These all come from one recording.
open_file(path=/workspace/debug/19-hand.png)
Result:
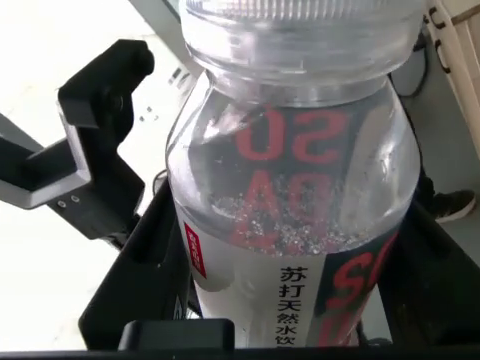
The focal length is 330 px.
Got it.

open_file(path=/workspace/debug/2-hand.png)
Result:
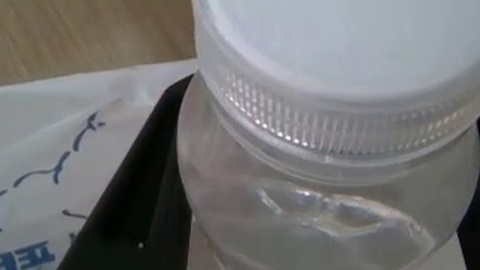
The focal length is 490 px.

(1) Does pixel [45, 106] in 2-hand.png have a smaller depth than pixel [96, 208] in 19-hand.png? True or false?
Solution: true
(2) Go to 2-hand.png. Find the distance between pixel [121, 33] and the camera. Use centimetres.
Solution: 29.4
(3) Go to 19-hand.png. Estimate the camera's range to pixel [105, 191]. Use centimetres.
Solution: 30.8
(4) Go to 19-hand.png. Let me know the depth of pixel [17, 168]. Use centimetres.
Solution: 32.4
